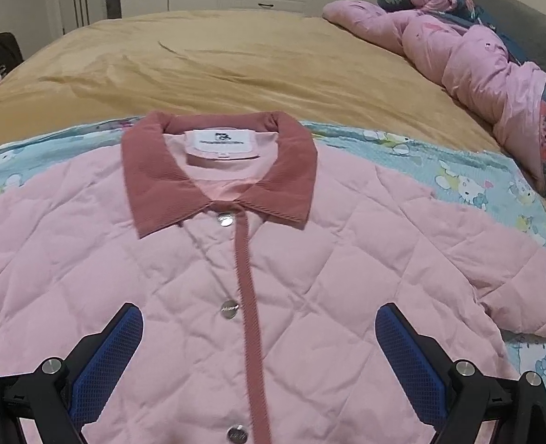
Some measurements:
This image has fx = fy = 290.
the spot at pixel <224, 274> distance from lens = 237 millimetres
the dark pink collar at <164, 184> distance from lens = 275 millimetres
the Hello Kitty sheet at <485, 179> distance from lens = 446 millimetres
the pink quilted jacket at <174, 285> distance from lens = 224 millimetres
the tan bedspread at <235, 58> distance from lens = 625 millimetres
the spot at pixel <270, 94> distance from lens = 496 millimetres
